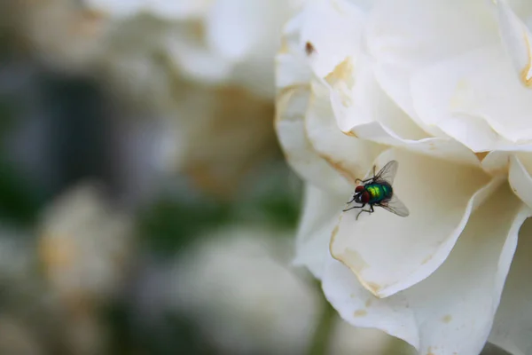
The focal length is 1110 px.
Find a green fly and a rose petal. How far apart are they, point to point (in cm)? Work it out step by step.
Green fly: pixel (379, 192), depth ≈ 18.6 cm
Rose petal: pixel (445, 290), depth ≈ 18.7 cm
Gap across the image ≈ 2.0 cm
Depth gap = 18.7 - 18.6 = 0.1 cm
Straight-line distance = sqrt(gap across the image^2 + depth gap^2) = sqrt(2.0^2 + 0.1^2) = 2.0 cm
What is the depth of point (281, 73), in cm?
20.5
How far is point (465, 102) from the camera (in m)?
0.18
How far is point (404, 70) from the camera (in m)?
0.19
